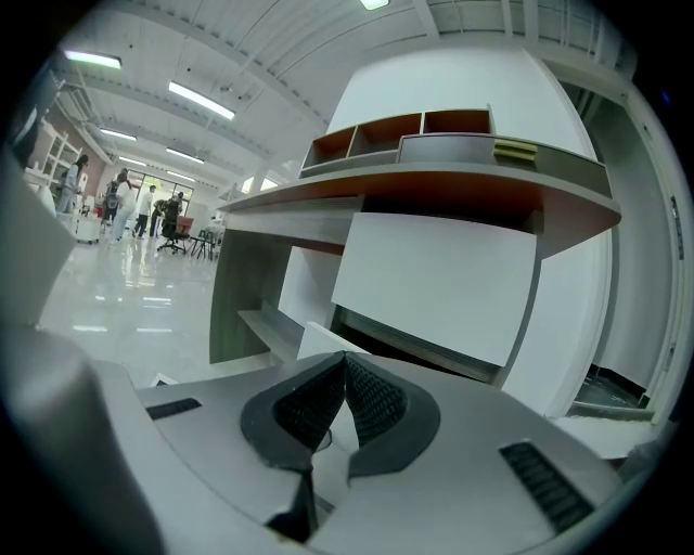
Distance between pixel (x=346, y=276) and pixel (x=326, y=306) please
1: 56.0cm 2: 29.1cm
1: 56.0cm
If you measured straight from pixel (x=230, y=165) to pixel (x=337, y=292) with a ruler, what would you get?
1: 1092.4cm 2: 509.1cm
2: 509.1cm
Next, the distance between pixel (x=297, y=289) and pixel (x=214, y=204).
1: 827.5cm 2: 1463.0cm 3: 468.1cm
3: 468.1cm
Which of pixel (x=297, y=289) and pixel (x=214, y=204) is at the front, depth-wise?
1: pixel (x=214, y=204) 2: pixel (x=297, y=289)
2: pixel (x=297, y=289)
How far does the camera sit from pixel (x=346, y=276)?
1: 19.6cm 2: 4.7cm 3: 7.5cm 4: 12.2cm
1: 19.6cm
closer to camera: pixel (x=230, y=165) or pixel (x=326, y=306)?
1: pixel (x=326, y=306) 2: pixel (x=230, y=165)
1: pixel (x=326, y=306)
I'd like the distance from the camera to pixel (x=337, y=292).
1: 87.7cm 2: 42.0cm 3: 20.1cm 4: 183.1cm
3: 20.1cm
